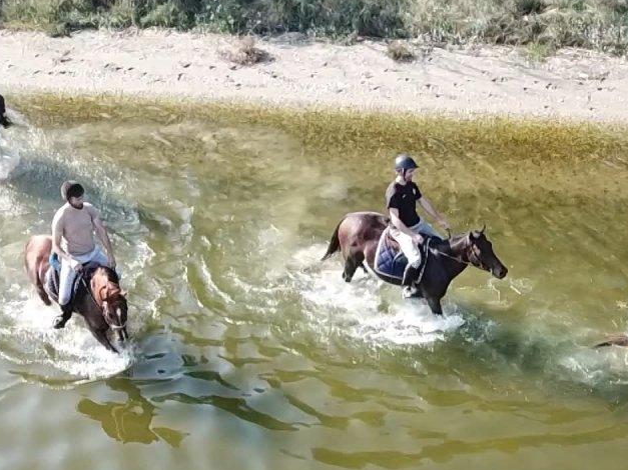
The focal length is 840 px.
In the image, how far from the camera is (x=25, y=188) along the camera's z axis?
546 inches

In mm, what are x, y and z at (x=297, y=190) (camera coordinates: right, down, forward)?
(-235, -709, 13449)

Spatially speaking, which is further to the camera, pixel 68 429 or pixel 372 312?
pixel 372 312

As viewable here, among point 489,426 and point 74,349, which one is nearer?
point 489,426

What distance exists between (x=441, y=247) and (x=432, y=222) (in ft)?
11.3

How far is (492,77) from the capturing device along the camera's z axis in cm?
1749

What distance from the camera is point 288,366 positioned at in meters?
8.89

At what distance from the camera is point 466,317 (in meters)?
9.67

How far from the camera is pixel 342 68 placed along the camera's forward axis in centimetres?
1845

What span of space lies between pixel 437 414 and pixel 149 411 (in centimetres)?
279

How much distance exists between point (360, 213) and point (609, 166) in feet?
19.2

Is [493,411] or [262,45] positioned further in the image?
[262,45]

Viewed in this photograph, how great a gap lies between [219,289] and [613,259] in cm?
511

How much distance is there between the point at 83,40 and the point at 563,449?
1659cm

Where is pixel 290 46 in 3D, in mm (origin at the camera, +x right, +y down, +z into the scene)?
(-499, -4354, 19523)

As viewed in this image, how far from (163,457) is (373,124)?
10050 mm

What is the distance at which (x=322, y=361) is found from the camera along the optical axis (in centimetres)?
893

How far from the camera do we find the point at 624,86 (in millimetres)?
16725

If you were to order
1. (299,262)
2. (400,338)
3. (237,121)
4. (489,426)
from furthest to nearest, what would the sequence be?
(237,121) > (299,262) > (400,338) > (489,426)

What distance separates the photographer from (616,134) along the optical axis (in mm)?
15360

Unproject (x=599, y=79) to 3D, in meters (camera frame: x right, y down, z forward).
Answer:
(6.00, -3.28, 17.06)

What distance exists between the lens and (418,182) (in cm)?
1375

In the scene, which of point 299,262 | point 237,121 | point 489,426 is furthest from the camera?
point 237,121
